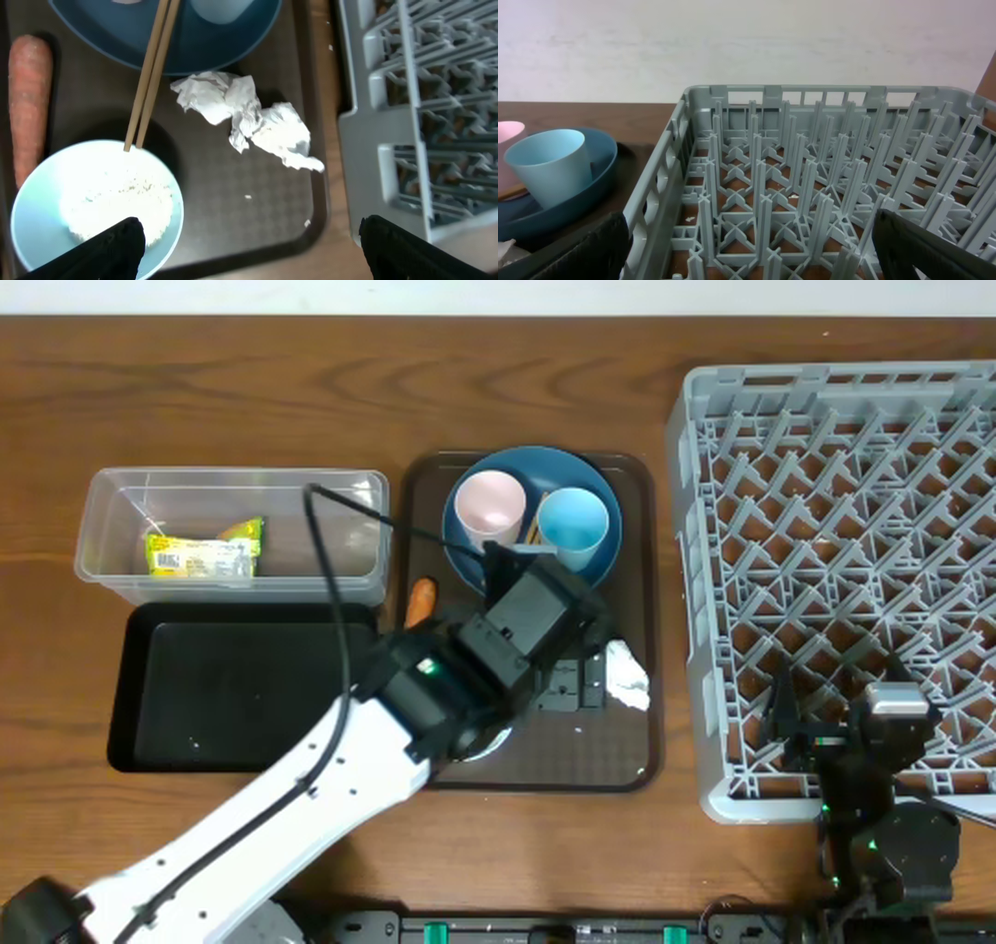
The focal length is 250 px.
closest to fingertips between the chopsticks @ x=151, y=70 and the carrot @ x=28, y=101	the chopsticks
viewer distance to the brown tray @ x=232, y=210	26.8 centimeters
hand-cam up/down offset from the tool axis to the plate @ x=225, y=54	up 4.1 centimeters
